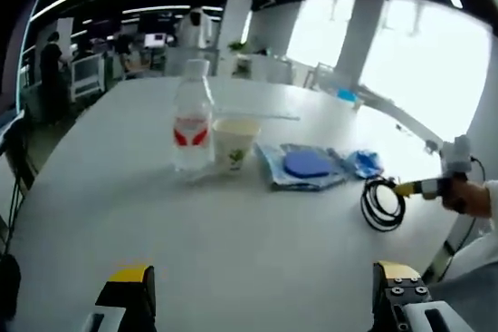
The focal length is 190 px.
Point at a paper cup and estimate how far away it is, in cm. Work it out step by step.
Location: (231, 145)
Endpoints: (215, 145), (251, 145)
Size in the image = 251 - 215 = 36 px
True size ~ 5.3 cm
Depth = focal length * true size / size in the image = 190 * 5.3 / 36 = 28.0 cm
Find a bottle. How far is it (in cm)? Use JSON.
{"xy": [195, 102], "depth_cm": 21.2}
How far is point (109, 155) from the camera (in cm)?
28.8
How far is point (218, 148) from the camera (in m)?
0.276
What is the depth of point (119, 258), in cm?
16.6
